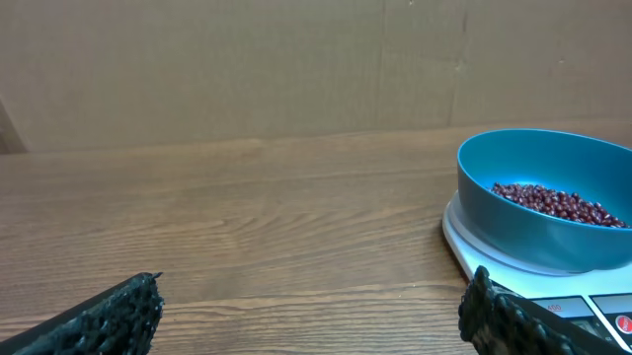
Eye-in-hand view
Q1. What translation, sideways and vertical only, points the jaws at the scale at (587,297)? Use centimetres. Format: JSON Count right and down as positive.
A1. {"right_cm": 22.0, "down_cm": 12.8}

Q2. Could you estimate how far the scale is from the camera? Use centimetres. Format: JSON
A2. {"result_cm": 25.8}

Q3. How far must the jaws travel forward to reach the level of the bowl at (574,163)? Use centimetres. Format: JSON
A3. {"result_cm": 23.0}

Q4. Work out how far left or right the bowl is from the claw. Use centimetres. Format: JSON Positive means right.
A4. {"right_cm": 26.4}

